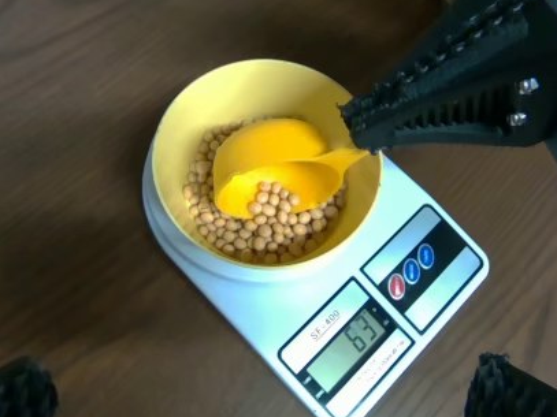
- For alignment with the pale-yellow bowl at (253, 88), how much vertical motion in the tool frame does the gripper need? I need it in centimetres.
- 3.2cm up relative to the gripper axis.
- Compute the distance between the fingertips and the white scale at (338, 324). I need it in centimetres.
- roughly 18.2cm
- Where is the yellow scoop relative to my fingertips, in my own frame? I need it in centimetres.
- Move 0.5cm right, 1.7cm up and 12.6cm forward.
- Along the gripper's axis, how far is the pale-yellow bowl ahead of the jaws? I need it in centimetres.
- 20.6cm forward.
